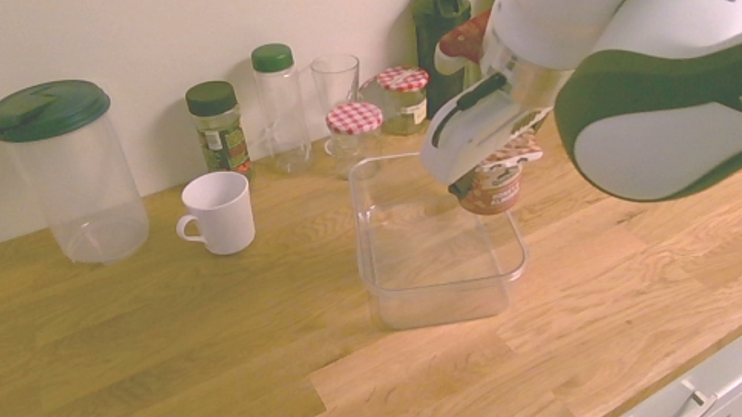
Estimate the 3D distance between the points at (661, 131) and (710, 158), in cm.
3.0
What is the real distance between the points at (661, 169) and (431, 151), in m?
0.205
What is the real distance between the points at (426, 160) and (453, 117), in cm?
6.1
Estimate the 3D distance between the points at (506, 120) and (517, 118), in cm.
1.4
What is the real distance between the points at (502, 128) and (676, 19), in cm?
19.0
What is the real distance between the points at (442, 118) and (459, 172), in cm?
7.4
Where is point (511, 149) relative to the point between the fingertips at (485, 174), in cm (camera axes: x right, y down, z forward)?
2.8, -2.6, 0.2
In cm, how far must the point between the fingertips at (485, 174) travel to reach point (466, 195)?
4.4
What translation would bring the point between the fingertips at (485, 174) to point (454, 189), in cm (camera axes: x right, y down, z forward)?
-3.4, 1.7, -2.2
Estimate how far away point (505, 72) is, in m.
0.454
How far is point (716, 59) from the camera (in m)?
0.292
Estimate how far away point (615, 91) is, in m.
0.321
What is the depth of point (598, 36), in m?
0.412
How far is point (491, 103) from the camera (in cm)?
47.3
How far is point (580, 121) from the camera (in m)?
0.344
